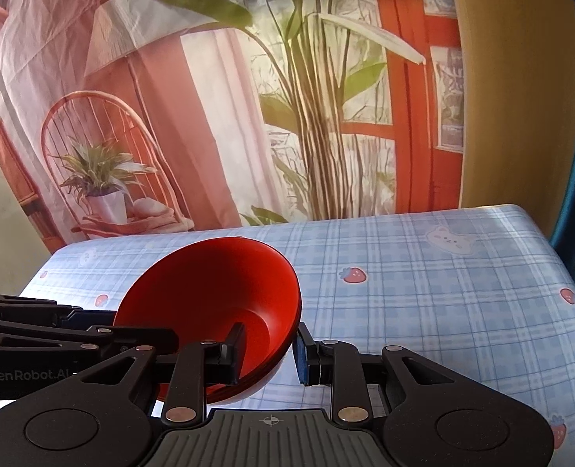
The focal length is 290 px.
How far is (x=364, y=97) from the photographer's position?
14.50 inches

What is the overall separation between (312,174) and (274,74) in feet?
0.563

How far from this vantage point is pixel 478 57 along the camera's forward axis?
0.939ft

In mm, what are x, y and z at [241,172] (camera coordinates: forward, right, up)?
(500, -78, 107)

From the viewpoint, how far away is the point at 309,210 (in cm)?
51.9

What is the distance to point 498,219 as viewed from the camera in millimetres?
348

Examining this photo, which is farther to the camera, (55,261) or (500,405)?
(55,261)

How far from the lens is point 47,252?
86.2 centimetres

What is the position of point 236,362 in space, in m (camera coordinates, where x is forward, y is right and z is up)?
(0.095, -0.018, -0.045)

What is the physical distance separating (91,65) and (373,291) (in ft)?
1.979

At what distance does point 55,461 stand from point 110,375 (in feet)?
0.122

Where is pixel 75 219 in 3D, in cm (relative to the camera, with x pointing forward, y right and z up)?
(70.3, -62.1, 5.7)

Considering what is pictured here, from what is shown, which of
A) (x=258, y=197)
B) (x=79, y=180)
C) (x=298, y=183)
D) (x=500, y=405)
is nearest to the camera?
(x=500, y=405)

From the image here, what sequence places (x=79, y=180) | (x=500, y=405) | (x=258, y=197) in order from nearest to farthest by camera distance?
(x=500, y=405) → (x=258, y=197) → (x=79, y=180)

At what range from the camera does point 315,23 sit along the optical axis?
1.038 feet

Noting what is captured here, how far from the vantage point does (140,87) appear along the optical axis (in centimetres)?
42.0

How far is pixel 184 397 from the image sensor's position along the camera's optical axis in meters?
0.059

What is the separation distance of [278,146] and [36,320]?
405mm

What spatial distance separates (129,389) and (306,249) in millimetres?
330

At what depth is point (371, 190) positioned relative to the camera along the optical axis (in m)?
0.452

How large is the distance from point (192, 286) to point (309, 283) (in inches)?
6.85

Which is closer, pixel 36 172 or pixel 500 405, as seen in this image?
pixel 500 405

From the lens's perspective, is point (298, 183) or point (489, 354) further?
point (298, 183)
